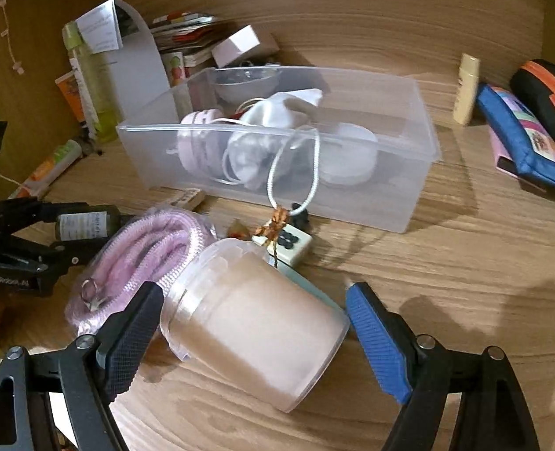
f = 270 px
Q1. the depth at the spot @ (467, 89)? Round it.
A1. 26 cm

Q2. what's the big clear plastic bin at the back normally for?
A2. storing small items

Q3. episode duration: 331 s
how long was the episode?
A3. 331 s

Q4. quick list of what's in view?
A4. A clear plastic bin with white items in it, a coiled cord, a peach-coloured container between the gripper fingers, a blue pouch, a small bottle and some papers on a wooden table.

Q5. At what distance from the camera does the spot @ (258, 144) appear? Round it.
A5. 18 cm

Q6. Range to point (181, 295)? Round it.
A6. 10 cm

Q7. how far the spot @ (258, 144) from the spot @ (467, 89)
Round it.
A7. 31 cm

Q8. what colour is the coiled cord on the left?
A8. pale purple-pink

